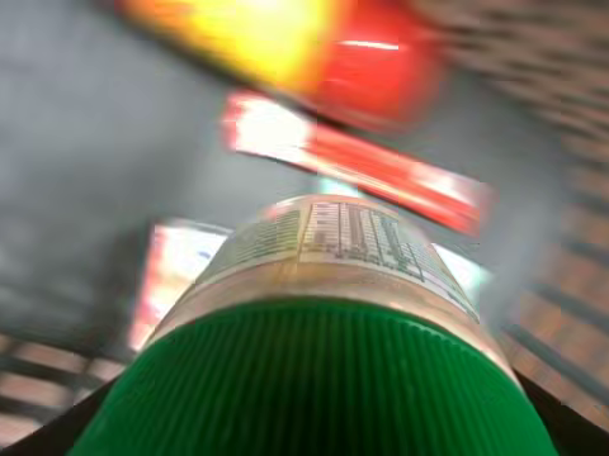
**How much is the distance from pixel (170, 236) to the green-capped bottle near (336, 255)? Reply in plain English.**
The distance from pixel (170, 236) to the green-capped bottle near (336, 255) is 0.164 m.

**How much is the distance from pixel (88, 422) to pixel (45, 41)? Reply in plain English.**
The distance from pixel (88, 422) to pixel (45, 41) is 0.197 m.

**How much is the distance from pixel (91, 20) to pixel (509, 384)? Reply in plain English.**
The distance from pixel (91, 20) to pixel (509, 384) is 0.223 m.

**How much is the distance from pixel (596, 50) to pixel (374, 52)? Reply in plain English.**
The distance from pixel (596, 50) to pixel (374, 52) is 0.094 m.

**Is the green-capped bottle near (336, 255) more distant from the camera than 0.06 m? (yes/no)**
Yes

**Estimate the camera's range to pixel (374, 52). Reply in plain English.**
By my estimate, pixel (374, 52) is 0.163 m from the camera.

